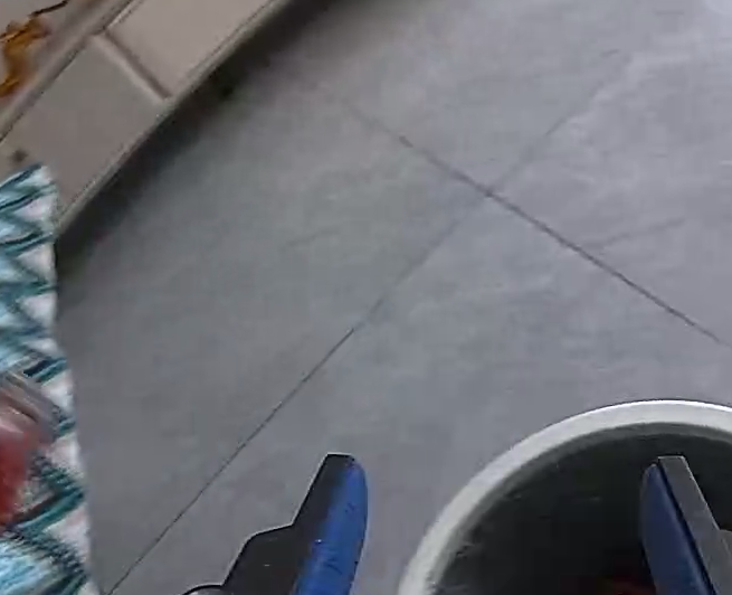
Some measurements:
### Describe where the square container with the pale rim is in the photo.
The container with the pale rim is round, not square, and it is at the bottom right.

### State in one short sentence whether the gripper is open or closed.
The gripper is open.

### So how much further back is pixel (113, 500) than pixel (478, 592), then (inches)?
25.0 inches

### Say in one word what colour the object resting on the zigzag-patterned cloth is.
Red

### Is the grey tile floor at (657, 120) out past 19 inches from the camera?
Yes

### checking depth order, pixel (574, 426) or pixel (139, 81) nearer the camera?
Pixel (574, 426)

### Which is the closer of the two, pixel (253, 211) or pixel (608, 85)?
Pixel (608, 85)

